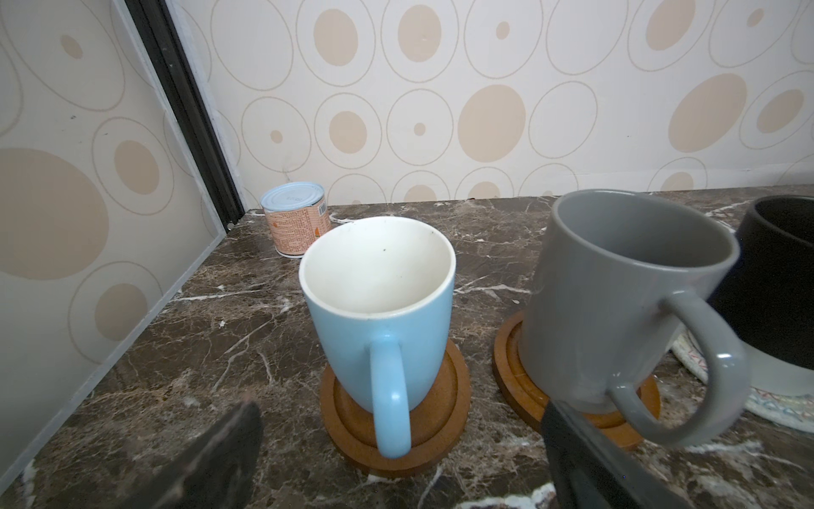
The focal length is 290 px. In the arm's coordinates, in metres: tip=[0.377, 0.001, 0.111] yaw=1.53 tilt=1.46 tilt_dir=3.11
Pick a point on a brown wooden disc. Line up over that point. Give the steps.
Brown wooden disc: pixel (447, 397)
Going straight down, the gripper lands at: (405, 446)
Offset right in the picture: about 0.026 m
Offset up in the picture: about 0.063 m
Picture right, in the arm's axes = (cos(yaw), sin(yaw)) = (cos(1.53), sin(1.53)) = (0.041, 0.999)
Picture up, in the arm's axes = (-sin(yaw), cos(yaw)) = (-0.999, 0.041)
Move = offset right * picture right + offset up * picture up = 0.026 * (0.041, 0.999) + 0.063 * (-0.999, 0.041) = (-0.062, 0.029) m
New position = tip + move = (0.377, 0.001) + (-0.062, 0.029) = (0.315, 0.030) m
Distance to move = sqrt((-0.062)^2 + 0.029^2) = 0.068 m
Lined up to begin with (within 0.02 m)? 0.068 >= 0.02, so no
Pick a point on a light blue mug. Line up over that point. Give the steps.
Light blue mug: pixel (378, 325)
Going straight down, the gripper lands at: (405, 446)
Offset right in the picture: about -0.010 m
Offset up in the picture: about 0.035 m
Picture right, in the arm's axes = (cos(yaw), sin(yaw)) = (cos(1.53), sin(1.53)) = (0.041, 0.999)
Picture up, in the arm's axes = (-sin(yaw), cos(yaw)) = (-0.999, 0.041)
Move = offset right * picture right + offset up * picture up = -0.010 * (0.041, 0.999) + 0.035 * (-0.999, 0.041) = (-0.035, -0.009) m
New position = tip + move = (0.377, 0.001) + (-0.035, -0.009) = (0.342, -0.008) m
Distance to move = sqrt((-0.035)^2 + (-0.009)^2) = 0.036 m
Lined up to begin with (within 0.02 m)? 0.036 >= 0.02, so no
